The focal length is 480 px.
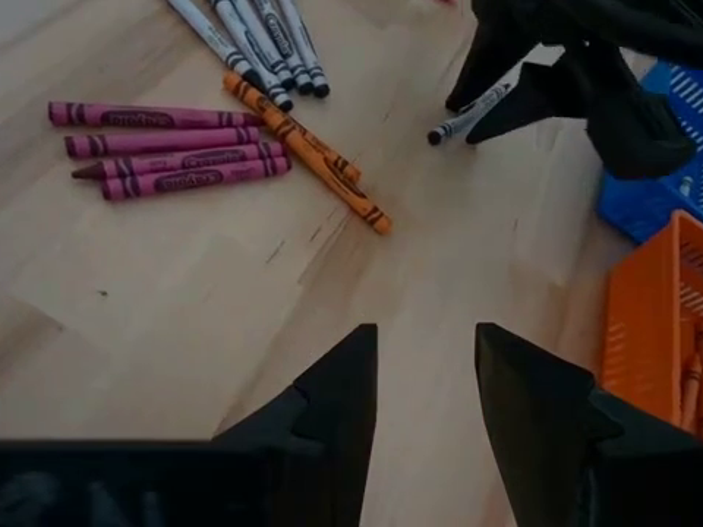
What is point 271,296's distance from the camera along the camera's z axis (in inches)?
8.48

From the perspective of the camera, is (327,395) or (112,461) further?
(327,395)

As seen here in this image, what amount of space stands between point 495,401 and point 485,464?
15.3cm

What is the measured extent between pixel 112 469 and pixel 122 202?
19.2cm

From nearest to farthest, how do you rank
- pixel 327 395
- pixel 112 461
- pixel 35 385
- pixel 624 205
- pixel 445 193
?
pixel 112 461
pixel 327 395
pixel 35 385
pixel 445 193
pixel 624 205

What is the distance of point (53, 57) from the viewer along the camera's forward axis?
22.0 centimetres

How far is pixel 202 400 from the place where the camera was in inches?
7.52

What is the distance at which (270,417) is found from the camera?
6.4cm

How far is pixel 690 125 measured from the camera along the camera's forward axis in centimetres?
36.5

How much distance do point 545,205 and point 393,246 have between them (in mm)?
120

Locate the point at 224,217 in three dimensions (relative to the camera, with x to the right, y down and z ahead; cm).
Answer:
(-5.7, -2.1, 22.1)

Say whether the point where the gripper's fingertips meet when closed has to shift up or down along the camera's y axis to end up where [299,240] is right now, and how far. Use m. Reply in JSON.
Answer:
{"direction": "up", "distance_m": 0.031}

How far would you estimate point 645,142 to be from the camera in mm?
188

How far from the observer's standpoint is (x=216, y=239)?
0.707 ft

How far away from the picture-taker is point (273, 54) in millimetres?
255

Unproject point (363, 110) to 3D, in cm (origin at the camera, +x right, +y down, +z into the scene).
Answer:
(0.8, -8.8, 27.3)

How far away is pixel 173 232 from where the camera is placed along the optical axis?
8.29 inches

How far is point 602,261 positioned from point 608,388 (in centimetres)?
9.1

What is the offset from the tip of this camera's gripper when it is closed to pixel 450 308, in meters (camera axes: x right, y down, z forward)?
(0.033, 0.003, 0.138)

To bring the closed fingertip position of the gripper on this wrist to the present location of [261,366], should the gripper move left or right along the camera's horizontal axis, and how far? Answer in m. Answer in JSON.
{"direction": "left", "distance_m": 0.057}

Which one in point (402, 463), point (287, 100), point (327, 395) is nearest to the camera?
point (327, 395)

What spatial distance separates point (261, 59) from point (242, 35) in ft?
0.05

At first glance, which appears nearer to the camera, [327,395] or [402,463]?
[327,395]

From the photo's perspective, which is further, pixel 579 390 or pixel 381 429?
pixel 381 429

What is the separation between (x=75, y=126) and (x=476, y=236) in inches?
7.99

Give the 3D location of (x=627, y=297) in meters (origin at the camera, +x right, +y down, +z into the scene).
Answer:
(0.163, 0.020, 0.266)

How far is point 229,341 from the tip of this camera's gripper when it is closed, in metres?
0.12
